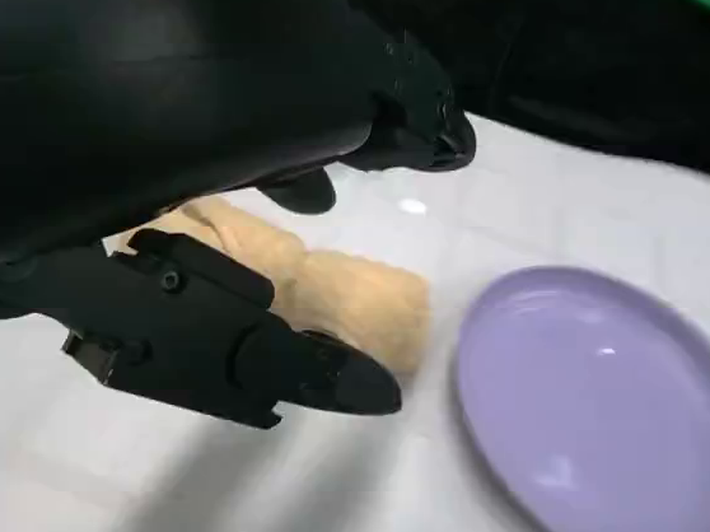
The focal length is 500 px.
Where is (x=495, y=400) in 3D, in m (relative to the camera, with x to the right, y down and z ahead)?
(0.084, 0.081, 0.296)

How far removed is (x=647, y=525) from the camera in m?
0.258

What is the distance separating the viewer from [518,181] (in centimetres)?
46.4

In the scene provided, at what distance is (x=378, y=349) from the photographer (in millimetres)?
283

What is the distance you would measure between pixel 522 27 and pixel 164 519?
31.63 inches

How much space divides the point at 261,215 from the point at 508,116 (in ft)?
2.057

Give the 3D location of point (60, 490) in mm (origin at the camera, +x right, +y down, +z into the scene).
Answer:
(-138, 106, 238)

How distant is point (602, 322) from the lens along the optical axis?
346 millimetres

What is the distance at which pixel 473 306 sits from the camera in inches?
12.43

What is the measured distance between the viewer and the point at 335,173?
43.2 cm

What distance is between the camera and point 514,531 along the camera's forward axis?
25.2 centimetres

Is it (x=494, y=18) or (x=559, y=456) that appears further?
(x=494, y=18)

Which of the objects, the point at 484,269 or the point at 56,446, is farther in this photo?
the point at 484,269

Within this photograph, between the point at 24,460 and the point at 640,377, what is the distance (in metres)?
0.357

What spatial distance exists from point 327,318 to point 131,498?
0.127 m

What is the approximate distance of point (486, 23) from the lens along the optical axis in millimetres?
787

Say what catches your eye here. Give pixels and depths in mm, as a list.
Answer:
- towel (348, 299): 279 mm

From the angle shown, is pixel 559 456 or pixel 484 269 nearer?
pixel 559 456
